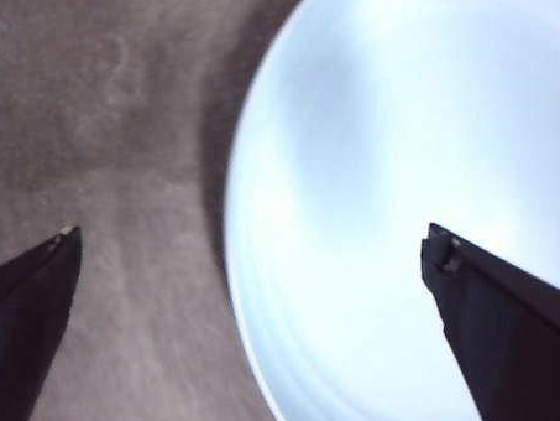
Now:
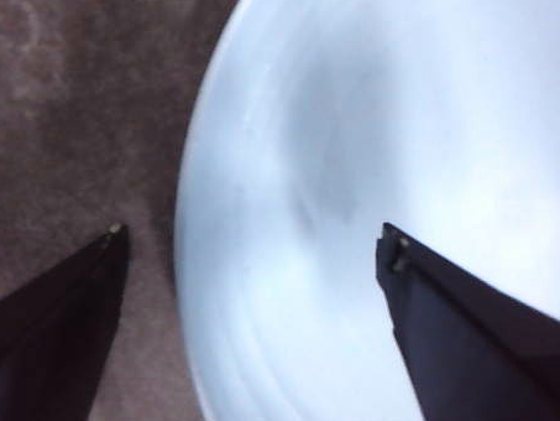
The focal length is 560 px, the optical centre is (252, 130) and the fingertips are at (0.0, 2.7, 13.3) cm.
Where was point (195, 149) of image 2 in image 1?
[237, 146]
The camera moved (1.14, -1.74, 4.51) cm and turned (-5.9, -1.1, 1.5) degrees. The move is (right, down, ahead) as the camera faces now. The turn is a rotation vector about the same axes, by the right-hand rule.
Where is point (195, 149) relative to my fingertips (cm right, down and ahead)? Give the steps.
In image 1: (237, 146)
Lens distortion: small
Corrected for the turn = (237, 146) rotated by (5.9, 1.1, -1.5) degrees = (247, 89)
Parallax in y = 89 - 149 = -60 px
Pixels from centre = 89 - 130 = -41 px
Depth = (focal length * move down - pixels from centre * move ahead) / parallax = (560 * (-1.74) - (-41) * 4.51) / (-60) = (-974.4 - (-184.91)) / (-60) = -789.49 / (-60) = 13.2 cm
Right of the camera = (x - centre x) * depth / focal length = (195 - 252) * 13.2 / 560 = -1.3 cm
Down from the camera = (y - centre y) * depth / focal length = (149 - 130) * 13.2 / 560 = 0.4 cm
From the fingertips = (right, down, depth) - fingertips = (-1.3, 0.4, 13.2) - (0.0, 2.7, 13.3) = (-1.3, -2.3, -0.1) cm
Between the fingers? no
